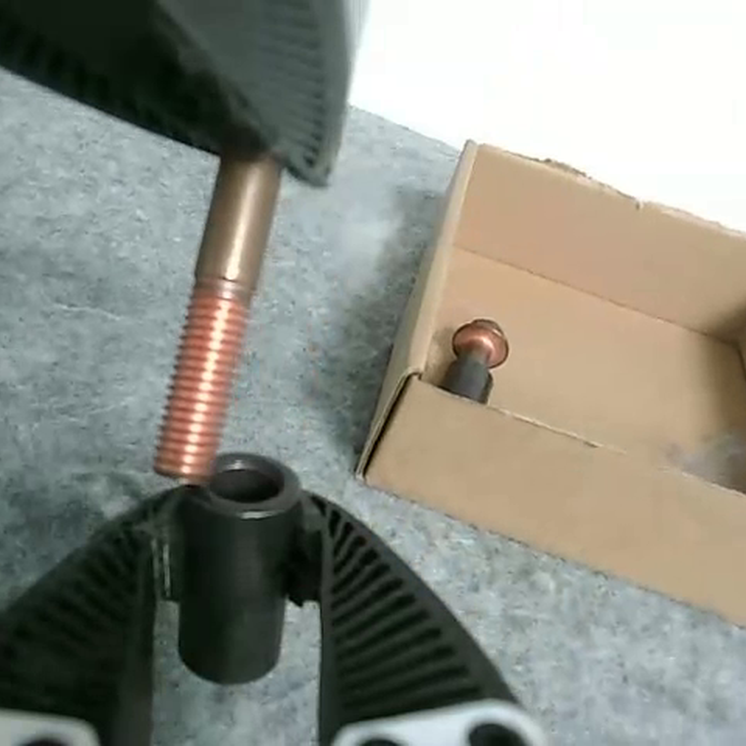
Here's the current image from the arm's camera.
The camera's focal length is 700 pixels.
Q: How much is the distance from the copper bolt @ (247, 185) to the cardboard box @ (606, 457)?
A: around 0.132 m
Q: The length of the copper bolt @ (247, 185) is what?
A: around 0.048 m
